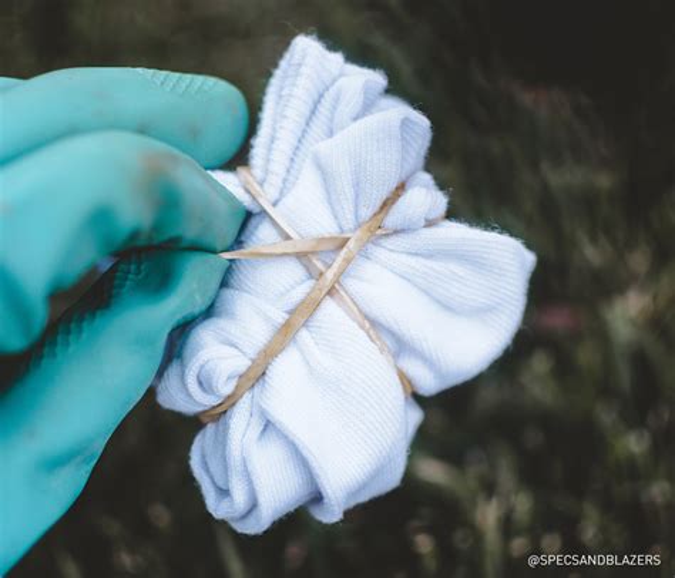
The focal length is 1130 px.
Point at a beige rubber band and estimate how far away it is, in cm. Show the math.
Position in the image: (311, 298)
Edge pixels: (211, 420), (399, 184)
Apparent span = √((399 - 211)² + (420 - 184)²) = 302 px
Physical span ≈ 7.6 cm
Distance = focal length · physical span / apparent span = 1130 · 7.6 / 302 = 28.4 cm
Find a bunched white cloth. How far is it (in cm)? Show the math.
Position in the image: (329, 360)
Edge pixels: (261, 531), (385, 79)
Apparent span = √((385 - 261)² + (531 - 79)²) = 469 px
Physical span ≈ 12.1 cm
Distance = focal length · physical span / apparent span = 1130 · 12.1 / 469 = 29.2 cm
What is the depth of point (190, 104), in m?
0.291
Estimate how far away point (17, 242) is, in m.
0.239
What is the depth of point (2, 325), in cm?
24.6
